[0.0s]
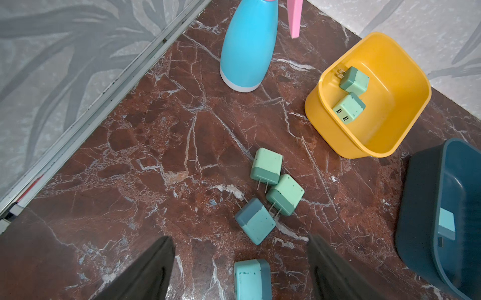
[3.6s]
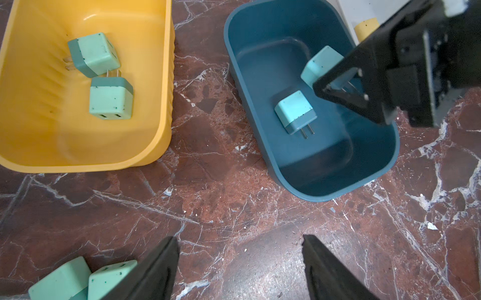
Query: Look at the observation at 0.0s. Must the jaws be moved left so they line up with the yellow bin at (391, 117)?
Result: No
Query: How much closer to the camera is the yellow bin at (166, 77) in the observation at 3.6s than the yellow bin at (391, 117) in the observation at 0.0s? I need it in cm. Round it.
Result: 17 cm
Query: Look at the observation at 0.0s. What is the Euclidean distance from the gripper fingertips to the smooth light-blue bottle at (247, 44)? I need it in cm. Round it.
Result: About 23 cm
